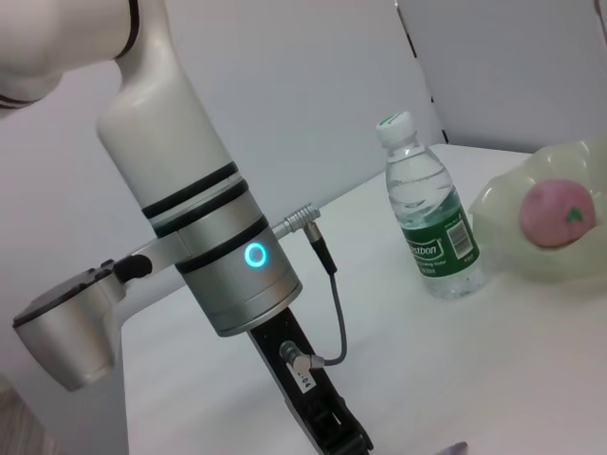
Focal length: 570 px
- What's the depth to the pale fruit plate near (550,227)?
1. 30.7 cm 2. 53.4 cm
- 2
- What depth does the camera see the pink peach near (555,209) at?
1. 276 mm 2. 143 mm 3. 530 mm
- 3
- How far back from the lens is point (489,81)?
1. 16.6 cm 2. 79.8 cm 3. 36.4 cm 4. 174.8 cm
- 2
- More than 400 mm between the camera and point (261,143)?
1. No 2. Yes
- 2
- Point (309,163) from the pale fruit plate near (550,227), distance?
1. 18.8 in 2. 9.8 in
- 1
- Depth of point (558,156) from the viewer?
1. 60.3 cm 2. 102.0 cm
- 1
